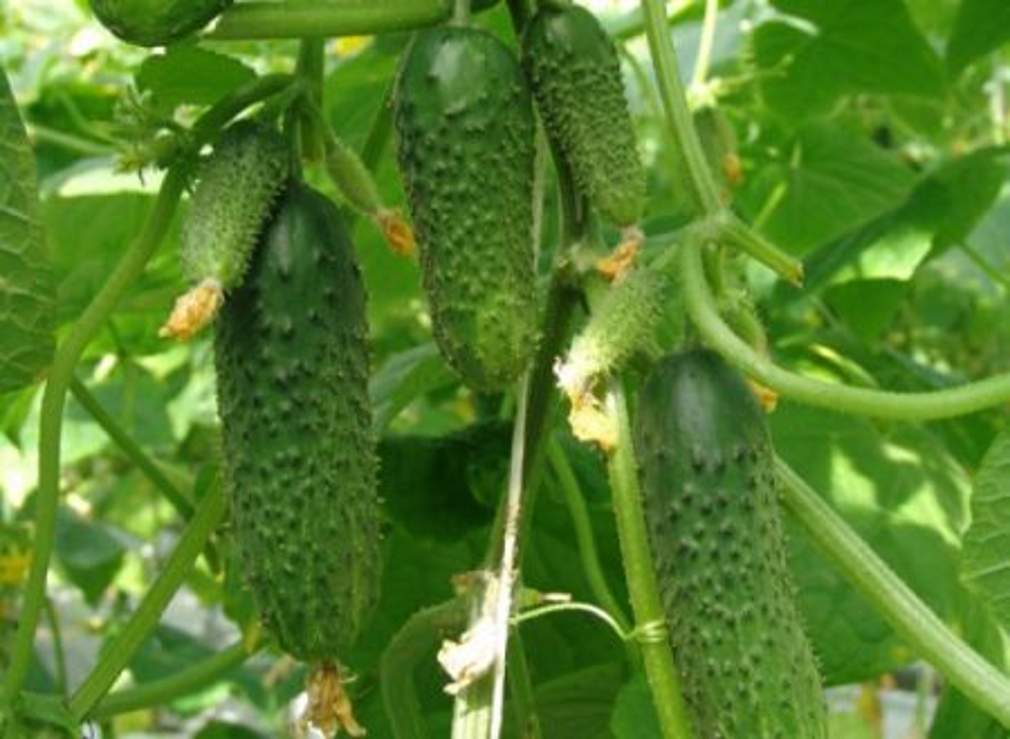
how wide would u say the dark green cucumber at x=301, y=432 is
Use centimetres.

3.3 centimetres

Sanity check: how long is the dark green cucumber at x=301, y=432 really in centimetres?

10.8 centimetres

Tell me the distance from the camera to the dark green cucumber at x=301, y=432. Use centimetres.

67.5 centimetres

